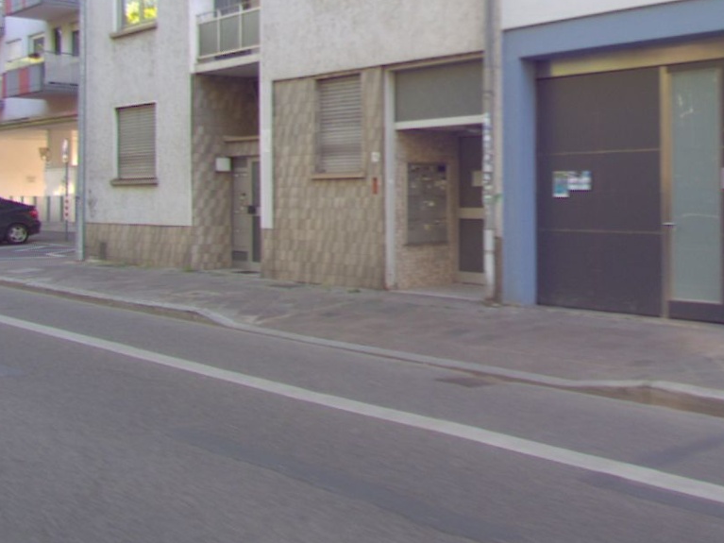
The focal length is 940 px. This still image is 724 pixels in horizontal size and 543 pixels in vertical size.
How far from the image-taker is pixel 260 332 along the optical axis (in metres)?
11.7

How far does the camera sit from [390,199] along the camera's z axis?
13385mm

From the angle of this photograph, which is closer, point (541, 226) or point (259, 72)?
point (541, 226)

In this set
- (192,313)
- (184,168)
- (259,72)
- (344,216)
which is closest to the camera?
(192,313)

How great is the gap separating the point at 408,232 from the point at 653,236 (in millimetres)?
4262

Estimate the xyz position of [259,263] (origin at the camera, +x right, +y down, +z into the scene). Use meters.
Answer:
(-1.87, -0.17, 18.51)

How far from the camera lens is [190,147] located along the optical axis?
1753 cm

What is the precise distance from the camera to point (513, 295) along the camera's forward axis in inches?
450

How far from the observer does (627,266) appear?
10413mm

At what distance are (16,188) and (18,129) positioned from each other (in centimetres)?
910

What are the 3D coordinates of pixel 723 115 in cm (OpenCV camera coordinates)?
(376, -156, 931)

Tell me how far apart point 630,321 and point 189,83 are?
10.2m

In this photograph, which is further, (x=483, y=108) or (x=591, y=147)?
(x=483, y=108)

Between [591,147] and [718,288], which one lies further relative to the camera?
[591,147]

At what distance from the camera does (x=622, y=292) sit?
10516mm

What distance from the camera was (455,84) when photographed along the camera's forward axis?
1231 centimetres

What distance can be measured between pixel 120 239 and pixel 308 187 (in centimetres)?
635

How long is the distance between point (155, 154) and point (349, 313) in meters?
7.54

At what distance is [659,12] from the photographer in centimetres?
948

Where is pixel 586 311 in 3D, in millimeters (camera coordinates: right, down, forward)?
(2640, 476, 10936)

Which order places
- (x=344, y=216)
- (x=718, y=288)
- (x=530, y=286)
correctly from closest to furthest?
(x=718, y=288)
(x=530, y=286)
(x=344, y=216)

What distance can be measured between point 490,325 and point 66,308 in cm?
724

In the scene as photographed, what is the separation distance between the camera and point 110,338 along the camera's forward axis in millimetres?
11508
